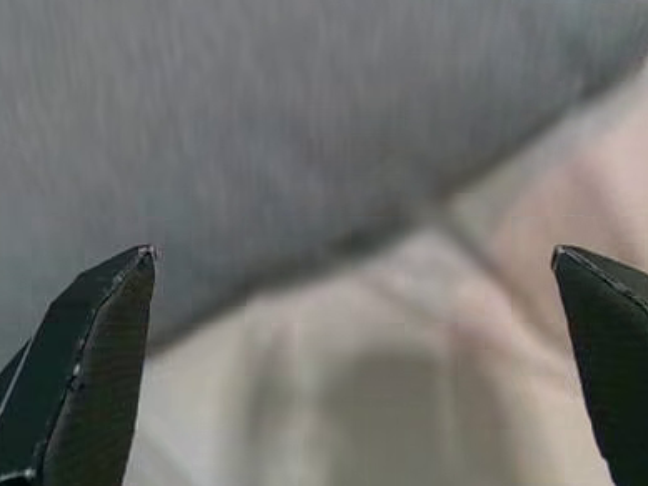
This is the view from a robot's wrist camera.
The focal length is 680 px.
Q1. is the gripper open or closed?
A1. the gripper is open.

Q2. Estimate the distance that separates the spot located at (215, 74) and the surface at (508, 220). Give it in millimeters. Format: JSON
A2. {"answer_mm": 123}

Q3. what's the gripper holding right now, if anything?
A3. nothing

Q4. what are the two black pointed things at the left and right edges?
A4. the gripper's fingers

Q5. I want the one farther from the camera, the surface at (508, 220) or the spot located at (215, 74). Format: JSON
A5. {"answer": "surface at (508, 220)"}

